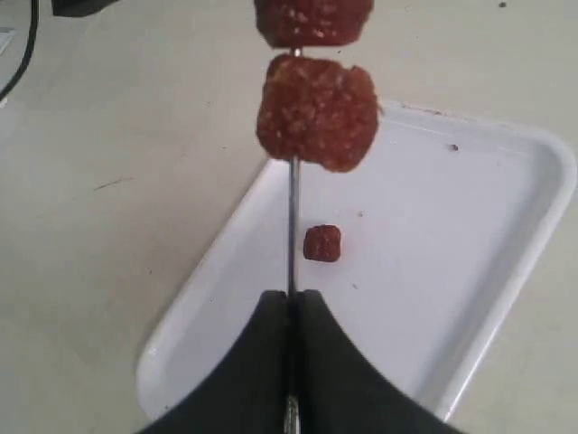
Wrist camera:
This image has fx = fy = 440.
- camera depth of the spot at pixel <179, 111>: 18.7 inches
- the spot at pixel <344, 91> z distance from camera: 3.8 inches
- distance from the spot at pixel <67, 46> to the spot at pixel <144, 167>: 18.4 inches
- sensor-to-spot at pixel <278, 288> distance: 11.4 inches
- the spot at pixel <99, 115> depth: 22.8 inches
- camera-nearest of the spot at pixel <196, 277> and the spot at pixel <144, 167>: The spot at pixel <196, 277>
